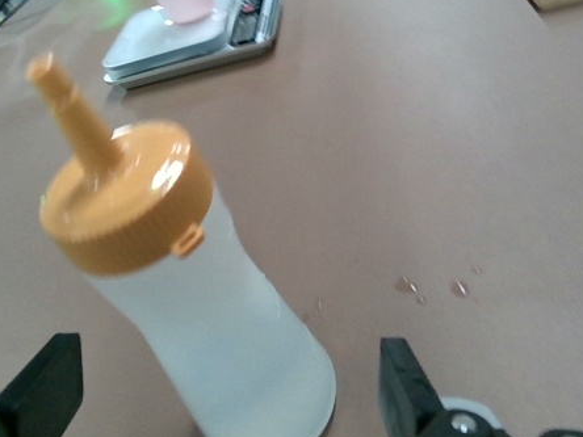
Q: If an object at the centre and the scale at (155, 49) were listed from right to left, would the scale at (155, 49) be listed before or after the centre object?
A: after
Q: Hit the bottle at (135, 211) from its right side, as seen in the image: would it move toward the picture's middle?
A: no
